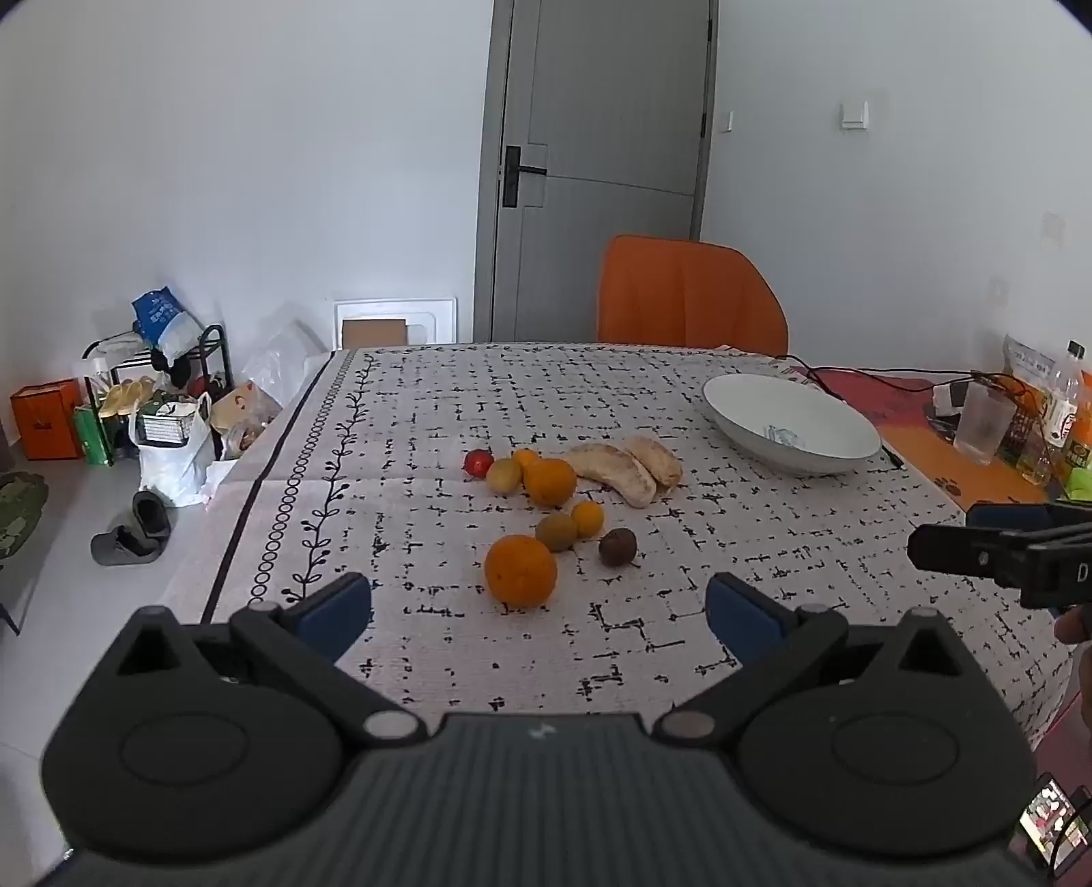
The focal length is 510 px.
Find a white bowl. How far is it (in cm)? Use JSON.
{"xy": [786, 423], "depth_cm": 53.7}
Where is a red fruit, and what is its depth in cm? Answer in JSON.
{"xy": [476, 463], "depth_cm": 39.9}
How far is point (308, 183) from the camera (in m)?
1.499
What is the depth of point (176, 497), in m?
1.431
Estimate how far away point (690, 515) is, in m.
0.381
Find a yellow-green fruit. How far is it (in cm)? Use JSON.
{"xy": [555, 531], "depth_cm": 33.1}
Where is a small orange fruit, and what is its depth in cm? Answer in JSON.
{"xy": [521, 568], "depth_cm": 27.7}
